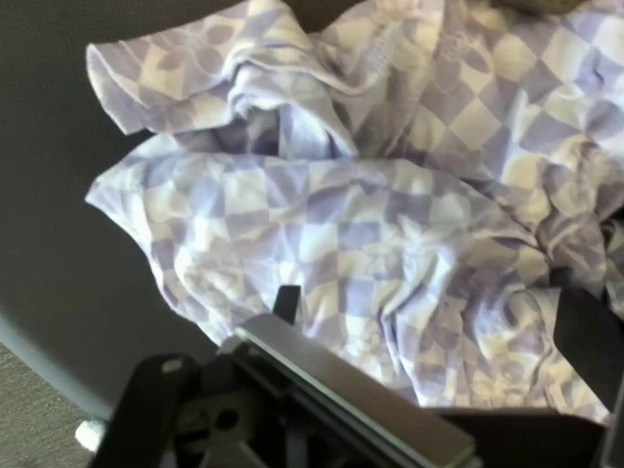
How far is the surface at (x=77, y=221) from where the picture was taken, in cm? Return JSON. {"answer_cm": 19.8}
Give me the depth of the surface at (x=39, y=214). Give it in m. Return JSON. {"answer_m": 0.196}
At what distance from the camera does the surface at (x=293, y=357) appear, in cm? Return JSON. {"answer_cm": 10.1}
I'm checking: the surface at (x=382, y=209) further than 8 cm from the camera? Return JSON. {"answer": true}
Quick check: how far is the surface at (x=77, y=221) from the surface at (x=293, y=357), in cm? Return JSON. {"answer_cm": 13.6}
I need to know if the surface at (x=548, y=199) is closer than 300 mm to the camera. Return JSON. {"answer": true}
